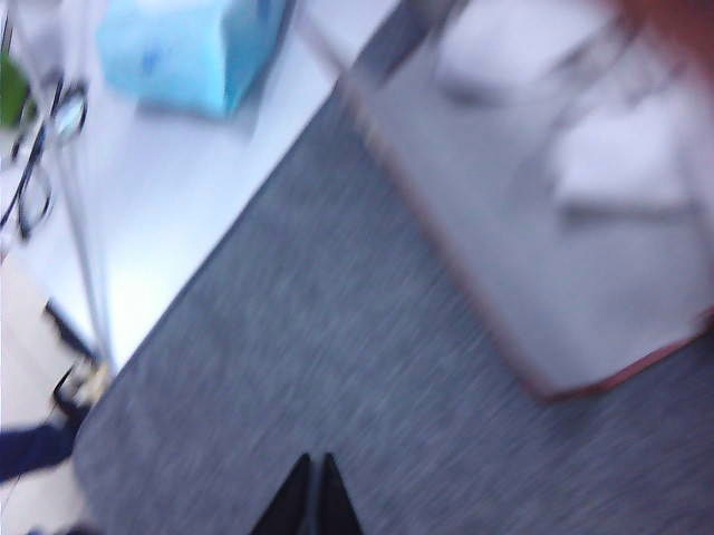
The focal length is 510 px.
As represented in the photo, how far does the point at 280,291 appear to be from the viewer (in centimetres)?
24.6

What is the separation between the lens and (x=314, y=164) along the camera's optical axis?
0.817 feet

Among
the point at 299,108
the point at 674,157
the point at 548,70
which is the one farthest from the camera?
the point at 299,108

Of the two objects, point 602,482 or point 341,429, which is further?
point 341,429

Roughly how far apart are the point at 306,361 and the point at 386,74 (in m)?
0.138

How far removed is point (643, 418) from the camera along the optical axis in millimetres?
155

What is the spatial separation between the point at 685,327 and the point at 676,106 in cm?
6.6

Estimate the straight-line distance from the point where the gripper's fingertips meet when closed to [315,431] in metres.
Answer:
0.130

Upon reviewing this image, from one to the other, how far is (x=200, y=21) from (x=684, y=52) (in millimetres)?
240

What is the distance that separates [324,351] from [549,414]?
9.8cm

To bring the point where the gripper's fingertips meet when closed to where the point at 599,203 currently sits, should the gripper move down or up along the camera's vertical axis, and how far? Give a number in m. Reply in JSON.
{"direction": "up", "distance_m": 0.057}

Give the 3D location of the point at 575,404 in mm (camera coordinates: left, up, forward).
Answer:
(-69, -45, 166)

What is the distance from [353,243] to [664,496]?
0.478 ft

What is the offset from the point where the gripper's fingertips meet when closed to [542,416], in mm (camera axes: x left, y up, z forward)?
(-69, -13, 75)

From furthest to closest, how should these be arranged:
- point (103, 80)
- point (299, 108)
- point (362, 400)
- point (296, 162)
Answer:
1. point (103, 80)
2. point (299, 108)
3. point (296, 162)
4. point (362, 400)

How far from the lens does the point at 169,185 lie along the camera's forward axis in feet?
1.087

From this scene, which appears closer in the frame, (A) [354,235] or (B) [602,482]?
(B) [602,482]

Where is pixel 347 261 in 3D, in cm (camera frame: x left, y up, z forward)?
(0.7, 0.2, 22.9)

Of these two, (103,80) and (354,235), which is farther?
(103,80)

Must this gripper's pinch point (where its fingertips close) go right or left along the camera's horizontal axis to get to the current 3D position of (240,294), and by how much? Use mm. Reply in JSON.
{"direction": "left", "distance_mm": 54}

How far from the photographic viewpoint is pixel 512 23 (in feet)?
0.639

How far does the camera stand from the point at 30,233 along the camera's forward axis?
391mm

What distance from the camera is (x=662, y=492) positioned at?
0.491 ft

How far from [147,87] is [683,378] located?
0.321m

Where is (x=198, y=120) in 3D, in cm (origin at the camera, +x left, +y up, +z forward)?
(10.8, 9.4, 33.1)

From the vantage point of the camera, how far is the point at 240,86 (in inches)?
11.60

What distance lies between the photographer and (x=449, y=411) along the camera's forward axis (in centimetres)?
18.9
